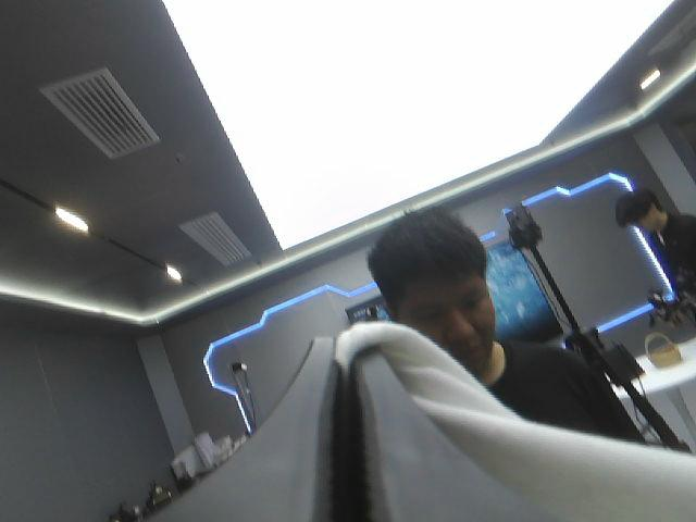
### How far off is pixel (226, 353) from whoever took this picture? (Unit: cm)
I'd estimate 486.2 centimetres.

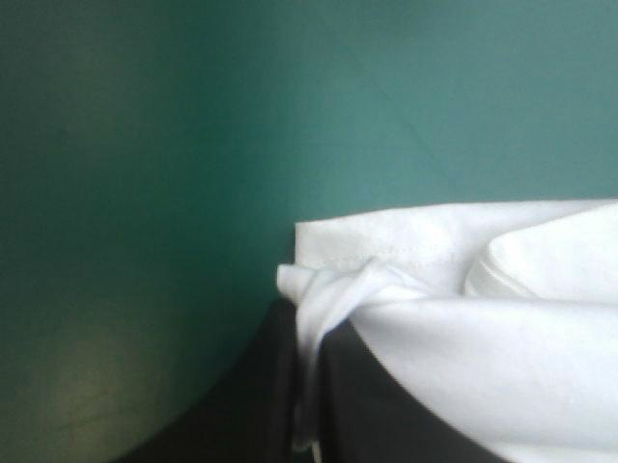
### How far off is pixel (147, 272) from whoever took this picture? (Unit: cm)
I'd estimate 17.4 centimetres.

